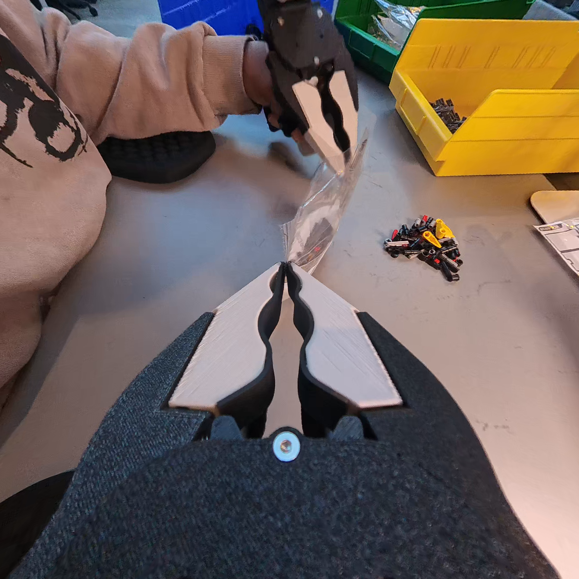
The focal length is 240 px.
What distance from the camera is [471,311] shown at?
229mm

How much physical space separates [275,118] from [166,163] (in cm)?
14.4

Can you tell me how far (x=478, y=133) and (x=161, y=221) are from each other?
0.37 meters

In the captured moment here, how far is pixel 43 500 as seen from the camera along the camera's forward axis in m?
0.14

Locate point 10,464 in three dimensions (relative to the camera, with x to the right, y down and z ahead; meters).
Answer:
(-0.185, 0.116, 0.161)

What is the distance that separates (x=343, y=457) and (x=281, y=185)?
0.31m

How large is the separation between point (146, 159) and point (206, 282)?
18.9 cm

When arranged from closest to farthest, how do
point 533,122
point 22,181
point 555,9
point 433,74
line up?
point 22,181, point 533,122, point 433,74, point 555,9

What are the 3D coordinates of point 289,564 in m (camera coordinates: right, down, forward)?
(0.000, 0.043, 0.038)

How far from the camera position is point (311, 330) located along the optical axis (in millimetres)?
92

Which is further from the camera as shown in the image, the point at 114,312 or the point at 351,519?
the point at 114,312

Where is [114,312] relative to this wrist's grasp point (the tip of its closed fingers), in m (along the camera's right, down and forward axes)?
(-0.157, 0.035, 0.065)

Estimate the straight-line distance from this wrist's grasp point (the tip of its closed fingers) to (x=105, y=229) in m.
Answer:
0.24

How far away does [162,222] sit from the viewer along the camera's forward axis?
27.3 cm

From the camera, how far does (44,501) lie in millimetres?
139

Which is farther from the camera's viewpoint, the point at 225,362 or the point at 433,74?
the point at 433,74

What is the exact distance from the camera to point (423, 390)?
0.221ft

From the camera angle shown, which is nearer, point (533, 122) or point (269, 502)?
point (269, 502)

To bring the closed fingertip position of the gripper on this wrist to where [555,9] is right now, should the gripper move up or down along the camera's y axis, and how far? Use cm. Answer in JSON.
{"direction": "up", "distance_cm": 374.2}

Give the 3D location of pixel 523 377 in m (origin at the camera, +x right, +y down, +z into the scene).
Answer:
(0.193, 0.072, 0.200)

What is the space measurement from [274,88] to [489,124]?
0.766 ft

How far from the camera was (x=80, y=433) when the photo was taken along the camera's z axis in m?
0.17

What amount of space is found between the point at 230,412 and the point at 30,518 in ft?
0.57

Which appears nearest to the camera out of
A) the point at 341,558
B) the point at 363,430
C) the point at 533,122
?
the point at 341,558

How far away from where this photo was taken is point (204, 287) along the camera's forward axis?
0.764ft

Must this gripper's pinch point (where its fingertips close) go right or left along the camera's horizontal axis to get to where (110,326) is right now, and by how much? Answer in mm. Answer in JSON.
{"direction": "left", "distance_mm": 156}

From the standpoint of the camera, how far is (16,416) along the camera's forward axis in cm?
17.5
